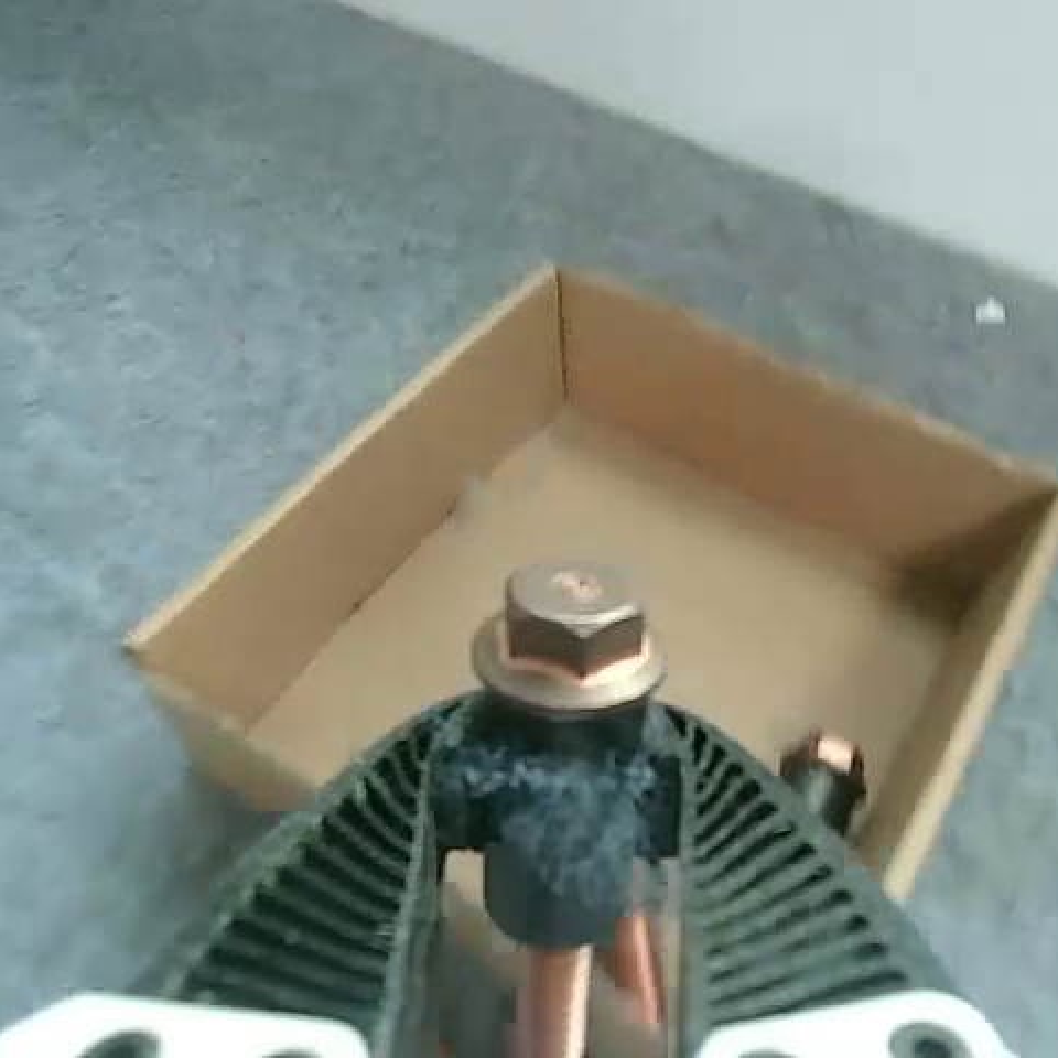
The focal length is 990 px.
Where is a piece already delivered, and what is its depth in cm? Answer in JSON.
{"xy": [823, 763], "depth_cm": 22.3}
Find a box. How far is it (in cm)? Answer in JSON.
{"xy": [344, 492], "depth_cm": 23.6}
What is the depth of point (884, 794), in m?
0.227
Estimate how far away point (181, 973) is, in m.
0.076
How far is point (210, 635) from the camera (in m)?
0.213
